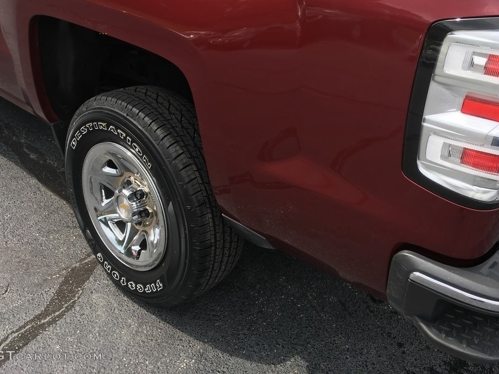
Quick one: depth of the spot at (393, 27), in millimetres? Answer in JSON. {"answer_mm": 1685}
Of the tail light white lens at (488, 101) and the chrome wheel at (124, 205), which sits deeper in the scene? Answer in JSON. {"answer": "chrome wheel"}
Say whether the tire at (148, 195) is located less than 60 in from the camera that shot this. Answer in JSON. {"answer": false}
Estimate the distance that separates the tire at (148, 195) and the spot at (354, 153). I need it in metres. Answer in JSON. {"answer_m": 0.836}
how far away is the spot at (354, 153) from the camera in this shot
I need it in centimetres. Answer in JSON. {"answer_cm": 181.7}
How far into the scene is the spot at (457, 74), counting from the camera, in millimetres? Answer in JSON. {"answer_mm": 1657}
